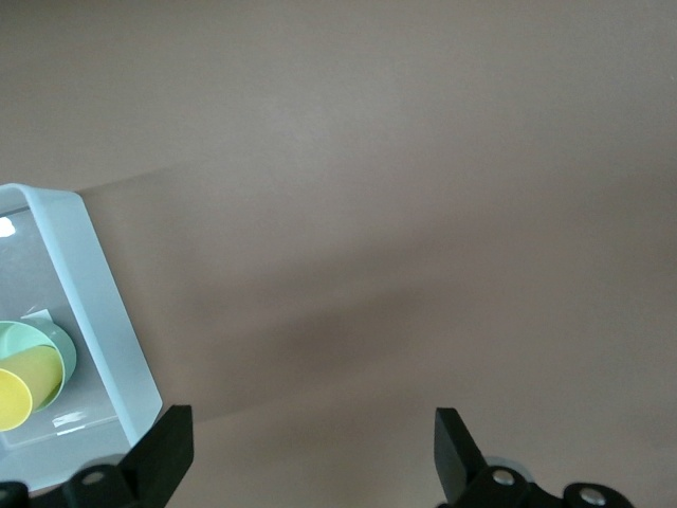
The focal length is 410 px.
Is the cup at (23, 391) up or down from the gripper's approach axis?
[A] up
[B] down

B

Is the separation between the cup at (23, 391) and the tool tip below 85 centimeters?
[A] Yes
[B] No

A

